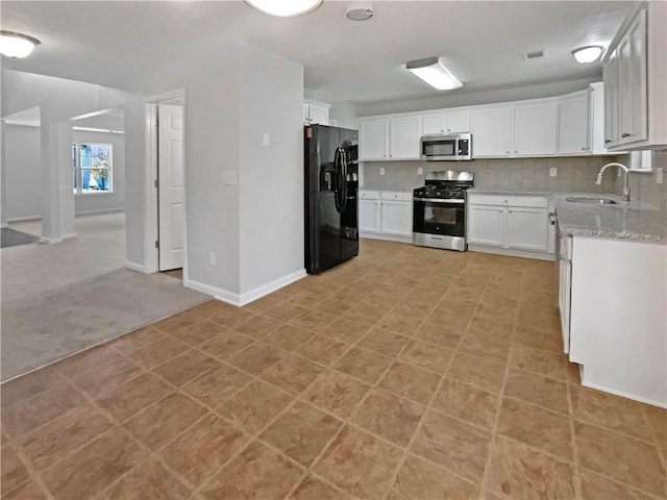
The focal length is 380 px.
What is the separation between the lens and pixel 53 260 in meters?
5.16

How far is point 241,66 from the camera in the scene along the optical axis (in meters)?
3.28

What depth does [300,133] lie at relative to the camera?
4.18 m

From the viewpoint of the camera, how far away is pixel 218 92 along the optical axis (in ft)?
11.3

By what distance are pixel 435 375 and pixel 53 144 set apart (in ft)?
22.9

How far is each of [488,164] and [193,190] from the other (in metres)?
4.33

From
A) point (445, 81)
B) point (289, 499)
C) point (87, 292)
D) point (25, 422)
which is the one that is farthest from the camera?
point (445, 81)

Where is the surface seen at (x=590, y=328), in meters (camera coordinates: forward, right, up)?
(2.15, 1.46, -0.45)

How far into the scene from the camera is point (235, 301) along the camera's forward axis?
355 cm

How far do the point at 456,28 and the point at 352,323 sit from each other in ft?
8.49

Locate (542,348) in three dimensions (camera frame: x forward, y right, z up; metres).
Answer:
(2.64, 1.46, -0.69)

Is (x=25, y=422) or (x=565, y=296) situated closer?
(x=25, y=422)

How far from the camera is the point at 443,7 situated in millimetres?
2730

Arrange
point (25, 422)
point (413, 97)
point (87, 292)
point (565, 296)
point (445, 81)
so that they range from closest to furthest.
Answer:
point (25, 422)
point (565, 296)
point (87, 292)
point (445, 81)
point (413, 97)

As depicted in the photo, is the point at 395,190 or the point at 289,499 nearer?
the point at 289,499

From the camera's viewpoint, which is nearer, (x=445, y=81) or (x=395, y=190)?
(x=445, y=81)

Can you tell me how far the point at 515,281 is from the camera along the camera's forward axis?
4.18 m

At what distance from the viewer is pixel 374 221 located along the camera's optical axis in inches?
260

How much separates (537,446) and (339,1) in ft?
9.46

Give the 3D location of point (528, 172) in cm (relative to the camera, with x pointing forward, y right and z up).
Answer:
(547, 282, 112)

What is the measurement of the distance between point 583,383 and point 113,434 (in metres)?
2.51

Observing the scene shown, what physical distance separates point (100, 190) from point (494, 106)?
10.2 meters

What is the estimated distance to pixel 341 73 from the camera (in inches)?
177
